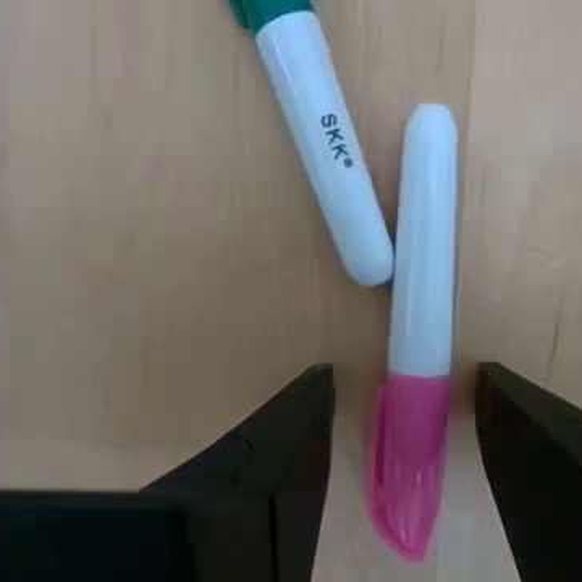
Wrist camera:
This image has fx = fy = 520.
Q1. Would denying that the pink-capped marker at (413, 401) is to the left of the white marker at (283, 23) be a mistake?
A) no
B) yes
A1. A

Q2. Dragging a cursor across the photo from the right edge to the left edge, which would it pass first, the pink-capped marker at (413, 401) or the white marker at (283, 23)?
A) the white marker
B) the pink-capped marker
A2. B

